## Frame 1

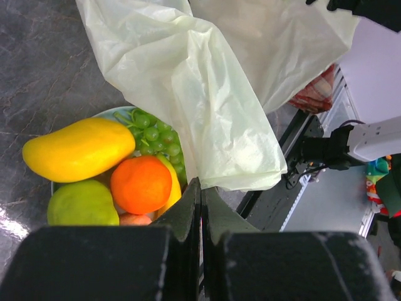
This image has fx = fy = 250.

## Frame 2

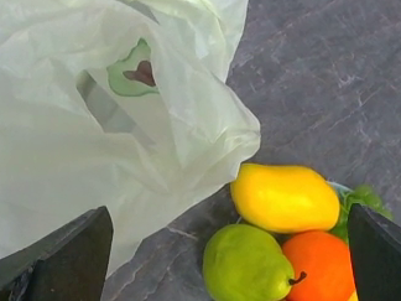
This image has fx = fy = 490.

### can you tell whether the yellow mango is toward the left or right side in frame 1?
left

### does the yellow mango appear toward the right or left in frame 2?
right

